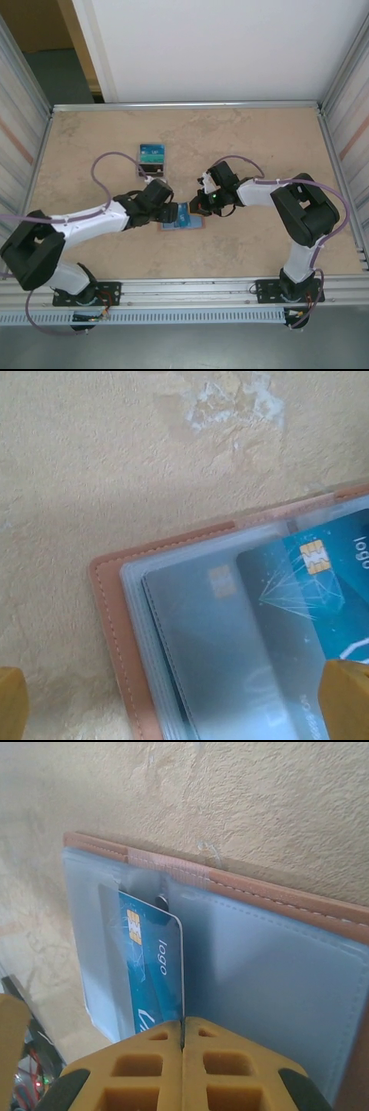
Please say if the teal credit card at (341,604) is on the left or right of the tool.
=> right
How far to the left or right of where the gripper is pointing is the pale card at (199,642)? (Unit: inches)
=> 0.4 inches right
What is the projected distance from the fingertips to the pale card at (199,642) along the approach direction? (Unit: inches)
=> approximately 1.2 inches
